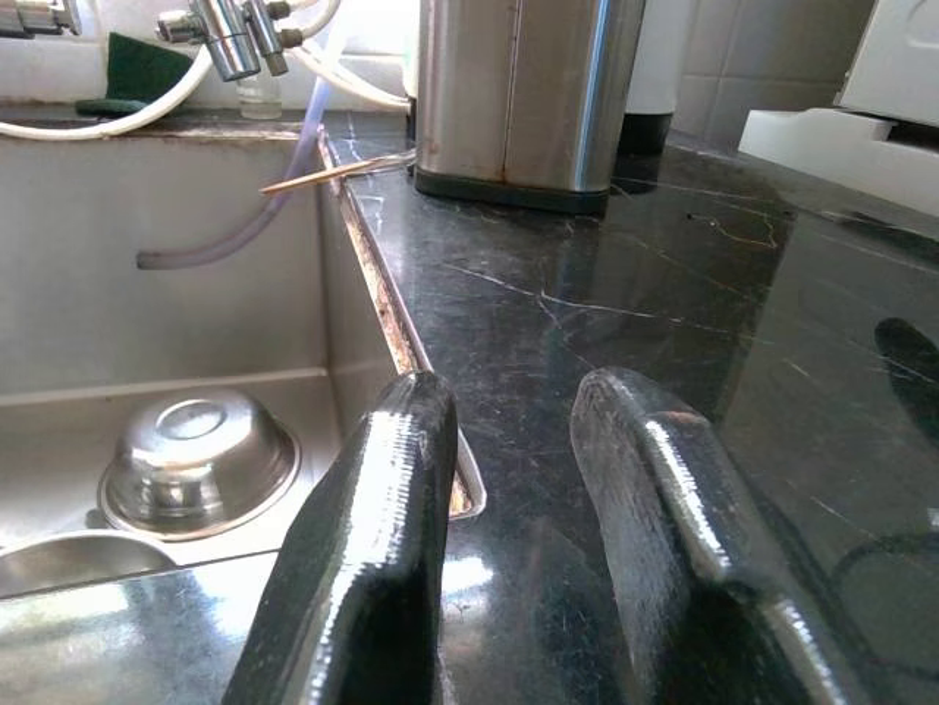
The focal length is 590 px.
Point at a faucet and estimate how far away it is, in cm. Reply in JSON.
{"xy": [239, 33], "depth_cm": 31.2}
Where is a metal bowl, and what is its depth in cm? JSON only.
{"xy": [203, 461], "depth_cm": 43.1}
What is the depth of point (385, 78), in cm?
49.4
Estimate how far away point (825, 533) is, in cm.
12.4
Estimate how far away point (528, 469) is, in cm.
13.3
